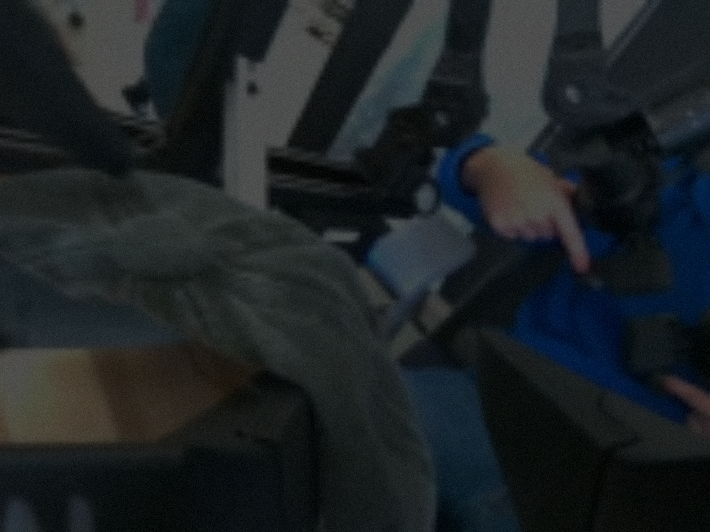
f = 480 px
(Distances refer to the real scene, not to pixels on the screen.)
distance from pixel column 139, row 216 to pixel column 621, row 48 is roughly 1.943 metres
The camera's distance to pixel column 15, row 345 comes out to 0.100 metres.
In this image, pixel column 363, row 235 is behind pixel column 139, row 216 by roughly 0.399 metres.
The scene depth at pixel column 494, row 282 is 0.893 metres.
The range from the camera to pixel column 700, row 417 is 0.463 metres.
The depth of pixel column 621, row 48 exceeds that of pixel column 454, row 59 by 1.139 metres.
